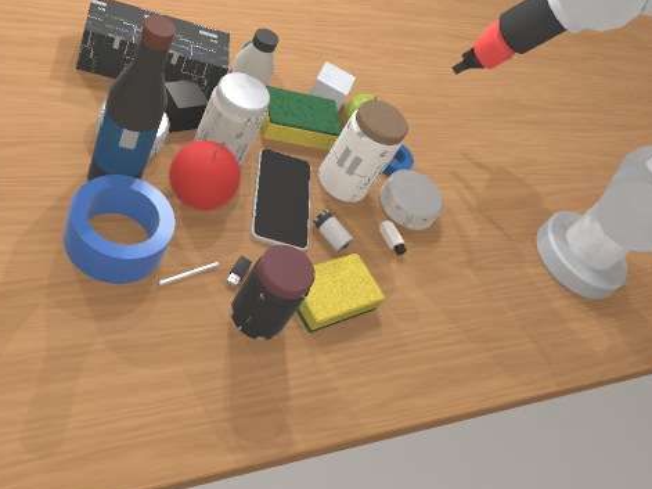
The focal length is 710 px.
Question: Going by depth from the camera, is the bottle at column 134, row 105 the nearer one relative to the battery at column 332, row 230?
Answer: yes

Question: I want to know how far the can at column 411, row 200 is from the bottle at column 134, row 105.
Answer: about 0.410 m

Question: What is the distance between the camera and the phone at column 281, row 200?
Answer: about 0.900 m

